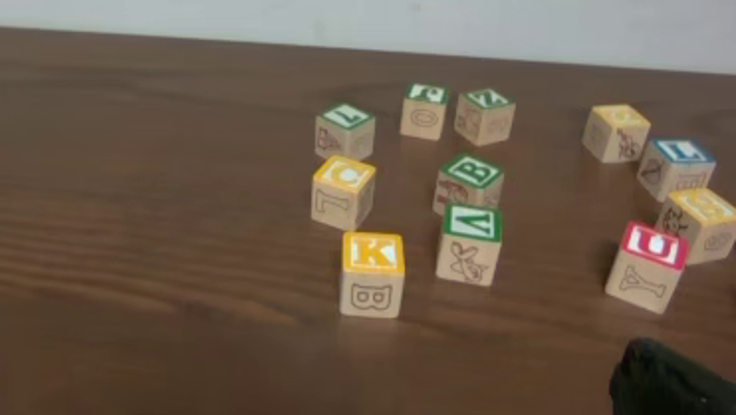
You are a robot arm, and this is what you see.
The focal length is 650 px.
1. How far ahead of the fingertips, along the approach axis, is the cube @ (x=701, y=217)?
roughly 9.1in
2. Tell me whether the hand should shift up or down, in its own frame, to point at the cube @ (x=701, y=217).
down
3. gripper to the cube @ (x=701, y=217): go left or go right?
right
